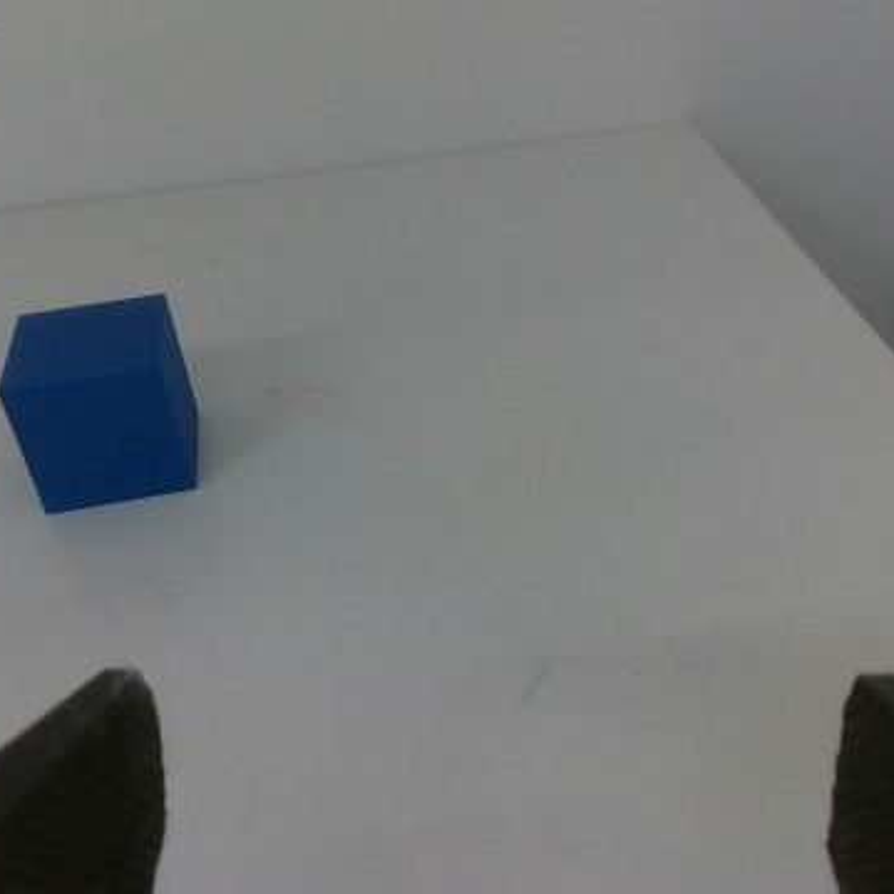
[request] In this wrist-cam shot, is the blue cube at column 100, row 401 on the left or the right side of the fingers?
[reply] Left
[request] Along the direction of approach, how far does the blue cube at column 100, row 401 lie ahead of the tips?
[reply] 24.3 cm
